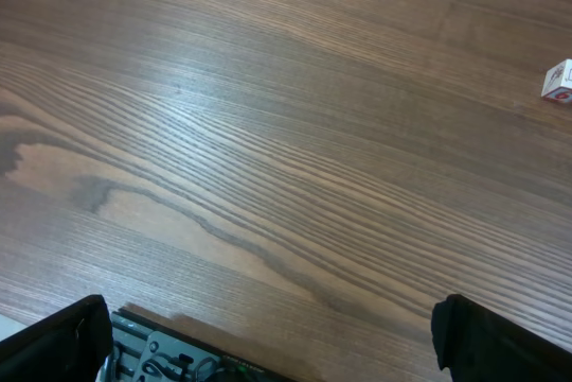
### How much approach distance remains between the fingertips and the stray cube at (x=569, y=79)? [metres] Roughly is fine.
Looks like 0.29 m.

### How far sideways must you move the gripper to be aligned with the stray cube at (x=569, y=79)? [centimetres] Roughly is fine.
30 cm right, more or less.

